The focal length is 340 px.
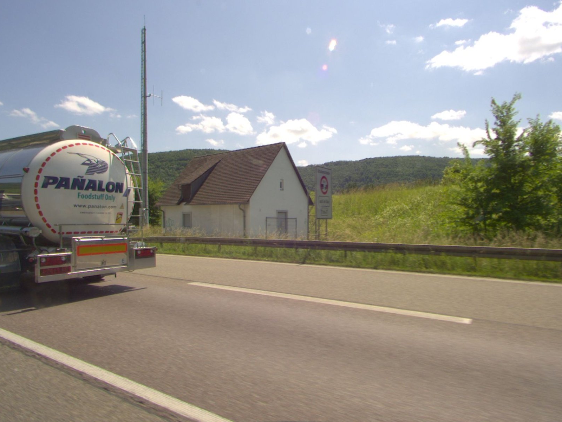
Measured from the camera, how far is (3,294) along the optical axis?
7.11 meters

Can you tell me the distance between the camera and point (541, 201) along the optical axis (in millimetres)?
13074

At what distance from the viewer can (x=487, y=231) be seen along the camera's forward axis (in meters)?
14.9

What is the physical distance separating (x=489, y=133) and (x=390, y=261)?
851 centimetres

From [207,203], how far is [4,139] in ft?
52.1

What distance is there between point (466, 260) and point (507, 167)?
548 centimetres

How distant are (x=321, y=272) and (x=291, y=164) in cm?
1662

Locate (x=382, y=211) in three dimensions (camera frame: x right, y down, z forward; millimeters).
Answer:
(7461, 76, 25193)

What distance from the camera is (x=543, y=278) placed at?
858 cm

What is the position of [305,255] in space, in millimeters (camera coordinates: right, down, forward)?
(895, 1569, 12650)

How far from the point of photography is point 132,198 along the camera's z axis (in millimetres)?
7692

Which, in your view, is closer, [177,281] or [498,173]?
[177,281]

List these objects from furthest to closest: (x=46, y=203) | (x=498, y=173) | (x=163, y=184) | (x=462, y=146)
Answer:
1. (x=163, y=184)
2. (x=462, y=146)
3. (x=498, y=173)
4. (x=46, y=203)

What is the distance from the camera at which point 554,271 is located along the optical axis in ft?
28.4

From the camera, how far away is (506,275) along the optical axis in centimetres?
893

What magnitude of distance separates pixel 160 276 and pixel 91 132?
390 cm

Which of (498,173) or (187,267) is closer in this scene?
(187,267)

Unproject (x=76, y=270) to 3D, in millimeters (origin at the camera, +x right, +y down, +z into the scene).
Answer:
(-3714, 1046, 6345)

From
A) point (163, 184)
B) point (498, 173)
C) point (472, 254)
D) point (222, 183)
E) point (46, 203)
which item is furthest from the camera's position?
point (163, 184)

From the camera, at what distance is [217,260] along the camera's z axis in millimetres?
13238

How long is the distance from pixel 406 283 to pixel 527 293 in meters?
2.44

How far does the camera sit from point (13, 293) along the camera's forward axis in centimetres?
722

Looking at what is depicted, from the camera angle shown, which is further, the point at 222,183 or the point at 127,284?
the point at 222,183
